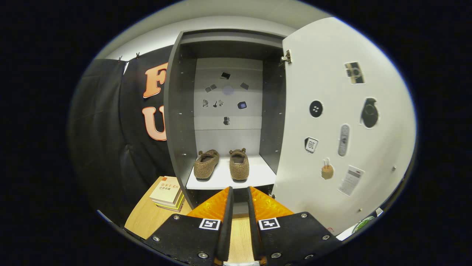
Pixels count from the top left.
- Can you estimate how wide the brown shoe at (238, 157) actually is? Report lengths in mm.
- It measures about 63 mm.
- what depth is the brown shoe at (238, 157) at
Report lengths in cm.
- Roughly 46.9 cm.
